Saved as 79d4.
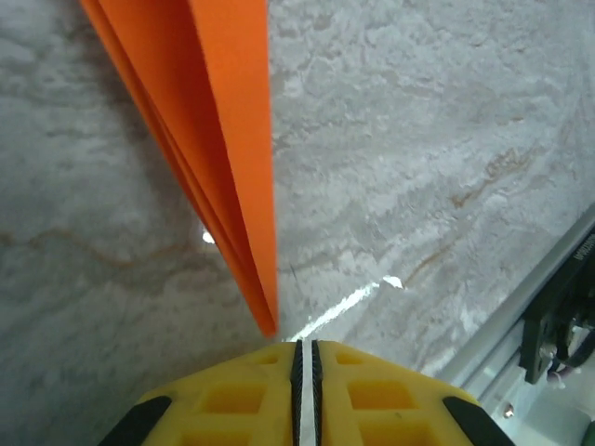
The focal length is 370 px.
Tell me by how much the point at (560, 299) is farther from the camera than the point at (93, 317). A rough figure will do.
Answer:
19 centimeters
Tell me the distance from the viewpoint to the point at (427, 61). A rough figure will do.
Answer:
11 centimeters
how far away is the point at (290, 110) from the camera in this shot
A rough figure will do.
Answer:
8 centimeters
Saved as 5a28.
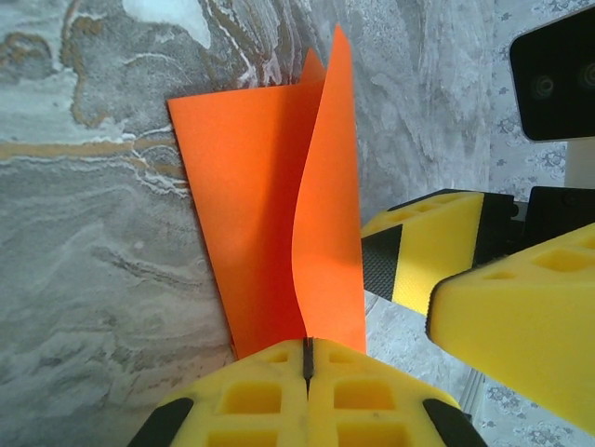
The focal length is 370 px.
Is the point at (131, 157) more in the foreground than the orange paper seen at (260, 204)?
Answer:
Yes
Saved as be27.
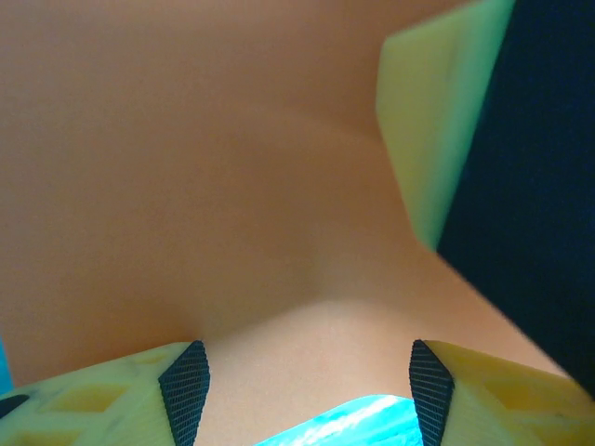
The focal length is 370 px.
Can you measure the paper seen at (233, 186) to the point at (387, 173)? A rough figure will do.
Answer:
5 centimeters
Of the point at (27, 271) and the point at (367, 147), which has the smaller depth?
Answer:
The point at (27, 271)
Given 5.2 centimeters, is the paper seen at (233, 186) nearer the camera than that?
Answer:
No
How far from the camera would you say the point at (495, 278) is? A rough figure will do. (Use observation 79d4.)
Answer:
19 centimeters
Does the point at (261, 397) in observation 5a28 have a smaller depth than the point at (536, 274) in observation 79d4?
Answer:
Yes
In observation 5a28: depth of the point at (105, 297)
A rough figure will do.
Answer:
7 centimeters
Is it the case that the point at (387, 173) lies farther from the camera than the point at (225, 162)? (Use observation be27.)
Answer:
Yes
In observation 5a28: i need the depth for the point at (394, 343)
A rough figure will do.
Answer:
21 centimeters
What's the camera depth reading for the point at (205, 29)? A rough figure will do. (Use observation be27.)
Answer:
8 centimeters
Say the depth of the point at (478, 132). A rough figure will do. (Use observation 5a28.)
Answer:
45 centimeters
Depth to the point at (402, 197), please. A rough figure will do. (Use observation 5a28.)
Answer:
21 centimeters
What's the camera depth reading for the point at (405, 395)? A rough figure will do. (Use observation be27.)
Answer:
14 centimeters
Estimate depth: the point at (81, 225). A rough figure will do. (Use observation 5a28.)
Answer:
6 centimeters
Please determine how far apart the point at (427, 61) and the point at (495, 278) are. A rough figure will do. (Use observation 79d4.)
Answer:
13 centimeters
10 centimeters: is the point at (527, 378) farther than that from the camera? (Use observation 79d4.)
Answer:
Yes
